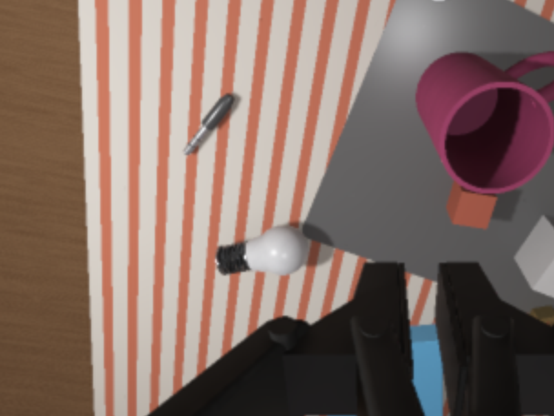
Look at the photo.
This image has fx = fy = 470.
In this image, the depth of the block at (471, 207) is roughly 13.7 inches.
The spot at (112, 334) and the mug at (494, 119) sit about 15.9 inches from each other.
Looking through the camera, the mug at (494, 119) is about 12.9 inches away.
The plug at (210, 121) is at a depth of 14.7 inches.
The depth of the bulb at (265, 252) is 15.2 inches.
